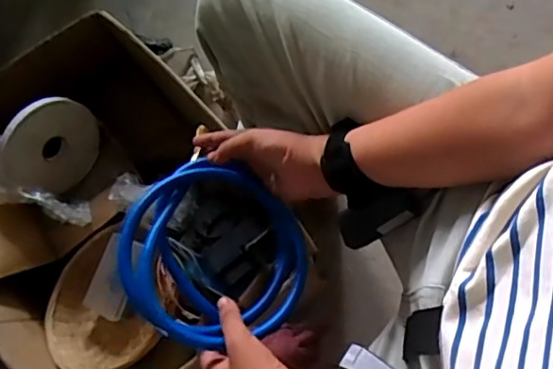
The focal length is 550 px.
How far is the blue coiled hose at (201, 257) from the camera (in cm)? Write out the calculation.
Edges: (198, 156), (198, 352)
Physical span ≈ 18.7 cm
Apparent span = 352 - 156 = 196 px
Distance from the camera = focal length · physical span / apparent span = 550 · 18.7 / 196 = 52.5 cm
